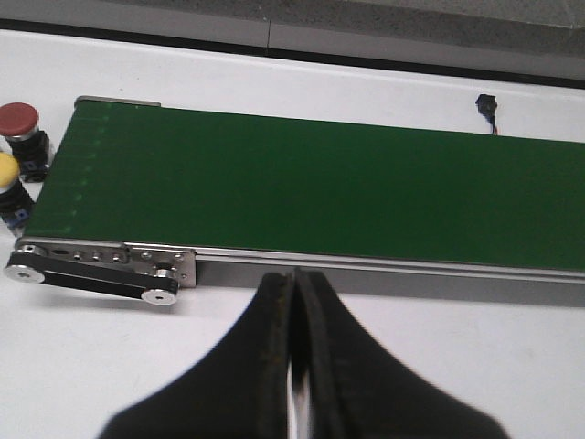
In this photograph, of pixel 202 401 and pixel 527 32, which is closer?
pixel 202 401

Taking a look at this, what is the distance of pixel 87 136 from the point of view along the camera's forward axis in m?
0.400

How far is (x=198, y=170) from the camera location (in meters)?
0.393

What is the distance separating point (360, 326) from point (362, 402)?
0.026m

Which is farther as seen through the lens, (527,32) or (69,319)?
(527,32)

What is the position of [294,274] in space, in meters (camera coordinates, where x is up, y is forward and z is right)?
(-0.020, 0.117, 0.000)

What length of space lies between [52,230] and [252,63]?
0.340 m

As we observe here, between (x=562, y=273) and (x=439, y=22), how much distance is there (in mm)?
324

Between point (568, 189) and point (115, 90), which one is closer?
point (568, 189)

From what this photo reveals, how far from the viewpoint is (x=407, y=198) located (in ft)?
1.319

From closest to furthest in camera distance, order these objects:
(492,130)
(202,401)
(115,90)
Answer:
(202,401) → (115,90) → (492,130)

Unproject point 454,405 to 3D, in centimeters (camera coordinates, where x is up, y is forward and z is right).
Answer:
(-2.9, 6.3, 2.2)

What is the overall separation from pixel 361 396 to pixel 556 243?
0.392 m

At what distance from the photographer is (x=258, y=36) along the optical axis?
58.0cm

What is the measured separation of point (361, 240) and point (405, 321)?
0.097m

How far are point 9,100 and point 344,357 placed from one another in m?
0.549

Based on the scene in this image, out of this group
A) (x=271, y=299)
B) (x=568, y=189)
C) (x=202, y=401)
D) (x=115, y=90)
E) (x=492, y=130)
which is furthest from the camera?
(x=492, y=130)

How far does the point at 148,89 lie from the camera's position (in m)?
0.535

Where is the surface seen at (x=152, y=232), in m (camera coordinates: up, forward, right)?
(-0.026, 0.352, -0.111)

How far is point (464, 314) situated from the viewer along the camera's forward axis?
420 millimetres

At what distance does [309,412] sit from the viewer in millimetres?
83

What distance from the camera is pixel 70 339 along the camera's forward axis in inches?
14.39

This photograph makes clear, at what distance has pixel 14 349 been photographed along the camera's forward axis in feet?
1.168
